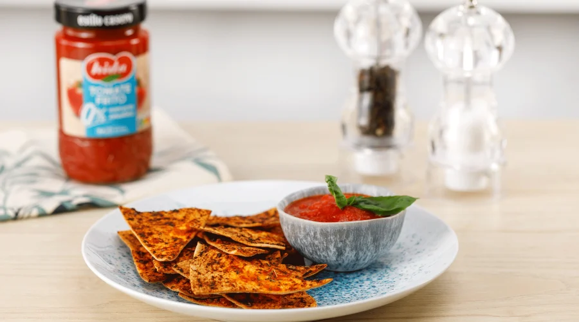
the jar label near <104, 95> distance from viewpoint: 96.6 cm
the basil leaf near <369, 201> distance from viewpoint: 80.6 cm
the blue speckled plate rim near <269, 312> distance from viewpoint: 69.9 cm
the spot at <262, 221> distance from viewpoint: 85.2 cm
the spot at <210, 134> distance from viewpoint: 123.1 cm
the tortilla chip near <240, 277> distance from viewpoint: 73.3 cm
